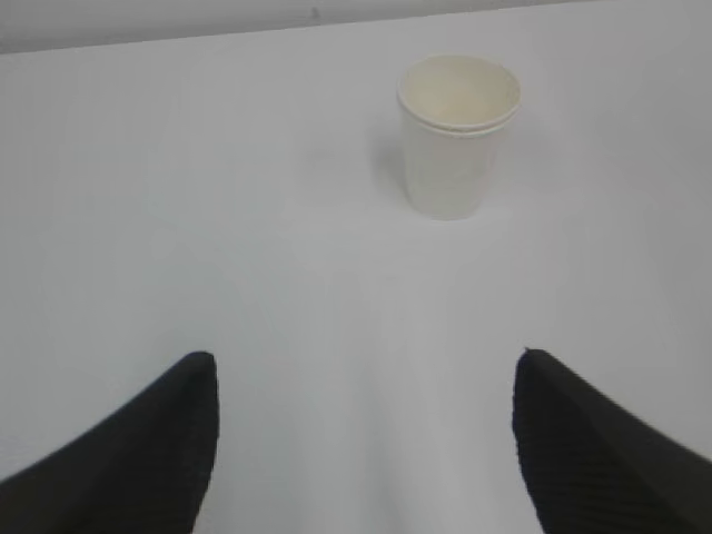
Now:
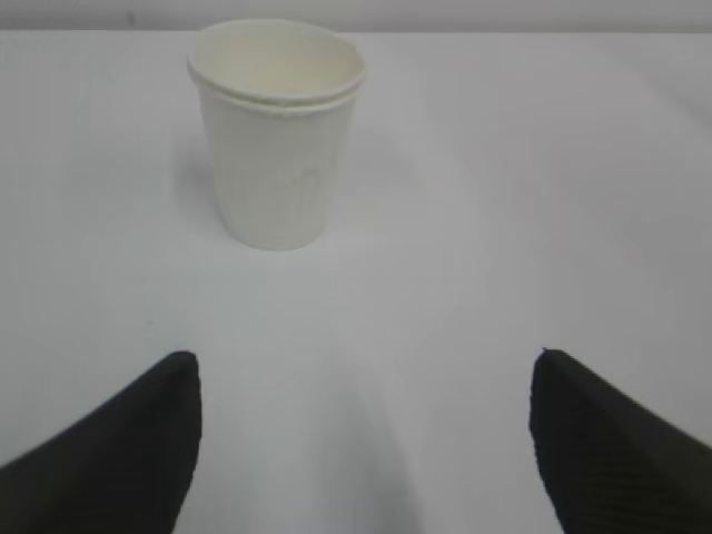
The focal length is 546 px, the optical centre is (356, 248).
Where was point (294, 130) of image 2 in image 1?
[467, 146]
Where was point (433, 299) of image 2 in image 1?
[560, 261]
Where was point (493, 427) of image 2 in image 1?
[597, 351]
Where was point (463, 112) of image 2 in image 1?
[596, 94]
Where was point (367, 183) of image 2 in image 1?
[511, 164]
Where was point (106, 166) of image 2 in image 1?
[321, 153]
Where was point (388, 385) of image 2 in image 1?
[525, 319]
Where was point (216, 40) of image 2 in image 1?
[412, 76]
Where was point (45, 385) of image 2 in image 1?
[314, 304]
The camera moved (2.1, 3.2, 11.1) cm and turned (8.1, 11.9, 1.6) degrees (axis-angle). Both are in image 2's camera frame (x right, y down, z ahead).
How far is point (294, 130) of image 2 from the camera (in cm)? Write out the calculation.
Same point in image 1: (467, 146)
Lens distortion: small
With the camera's turn undone = (467, 146) rotated by (-8.1, -11.9, -1.6) degrees = (349, 224)
Disparity in y = 224 - 130 = 94 px
Pixels from centre = 224 - 248 = -24 px
Depth = (focal length * move down - pixels from centre * move ahead) / disparity = (546 * 3.2 - (-24) * 11.1) / 94 = (1747.2 - (-266.4)) / 94 = 2013.6 / 94 = 21.4 cm
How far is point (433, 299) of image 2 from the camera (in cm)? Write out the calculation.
Same point in image 1: (560, 261)
Lens distortion: small
With the camera's turn undone = (560, 261) rotated by (-8.1, -11.9, -1.6) degrees = (441, 333)
Disparity in y = 333 - 299 = 34 px
Pixels from centre = 333 - 248 = 85 px
Depth = (focal length * move down - pixels from centre * move ahead) / disparity = (546 * 3.2 - 85 * 11.1) / 34 = (1747.2 - 943.5) / 34 = 803.7 / 34 = 23.6 cm
